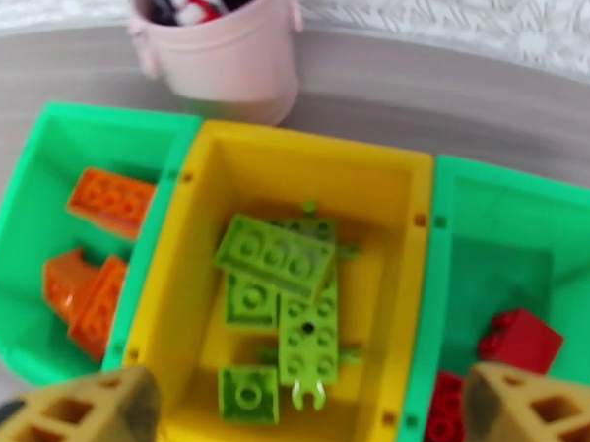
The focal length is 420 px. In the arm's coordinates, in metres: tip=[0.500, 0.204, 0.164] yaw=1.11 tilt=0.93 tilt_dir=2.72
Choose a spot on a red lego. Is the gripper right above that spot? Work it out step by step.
Red lego: at (520, 341)
Where the gripper would land: (333, 382)
Gap right in the picture ≈ 0.105 m
Gap up in the picture ≈ 0.013 m
Picture right, in the arm's axes = (cos(yaw), sin(yaw)) = (cos(1.11), sin(1.11)) = (0.445, 0.896)
Picture up, in the arm's axes = (-sin(yaw), cos(yaw)) = (-0.896, 0.445)
Move = gap right * picture right + gap up * picture up = 0.105 * (0.445, 0.896) + 0.013 * (-0.896, 0.445) = (0.035, 0.100) m
Target = tip + move = (0.500, 0.204) + (0.035, 0.100) = (0.535, 0.304) m
Length of the move = sqrt(0.035^2 + 0.100^2) = 0.106 m
Lined up (within 0.02 m)? 0.106 >= 0.02, so no
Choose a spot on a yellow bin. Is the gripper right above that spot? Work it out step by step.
Yellow bin: at (254, 170)
Where the gripper would land: (333, 382)
Gap right in the picture ≈ -0.041 m
Gap up in the picture ≈ 0.112 m
Picture right, in the arm's axes = (cos(yaw), sin(yaw)) = (cos(1.11), sin(1.11)) = (0.445, 0.896)
Picture up, in the arm's axes = (-sin(yaw), cos(yaw)) = (-0.896, 0.445)
Move = gap right * picture right + gap up * picture up = -0.041 * (0.445, 0.896) + 0.112 * (-0.896, 0.445) = (-0.119, 0.013) m
Target = tip + move = (0.500, 0.204) + (-0.119, 0.013) = (0.381, 0.217) m
Length of the move = sqrt((-0.119)^2 + 0.013^2) = 0.120 m
Lined up (within 0.02 m)? 0.120 >= 0.02, so no
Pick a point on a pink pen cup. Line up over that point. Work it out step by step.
Pink pen cup: at (229, 68)
Where the gripper would land: (333, 382)
Gap right in the picture ≈ -0.055 m
Gap up in the picture ≈ 0.164 m
Picture right, in the arm's axes = (cos(yaw), sin(yaw)) = (cos(1.11), sin(1.11)) = (0.445, 0.896)
Picture up, in the arm's axes = (-sin(yaw), cos(yaw)) = (-0.896, 0.445)
Move = gap right * picture right + gap up * picture up = -0.055 * (0.445, 0.896) + 0.164 * (-0.896, 0.445) = (-0.171, 0.024) m
Target = tip + move = (0.500, 0.204) + (-0.171, 0.024) = (0.329, 0.228) m
Length of the move = sqrt((-0.171)^2 + 0.024^2) = 0.173 m
Lined up before the move (within 0.02 m)? 0.173 >= 0.02, so no
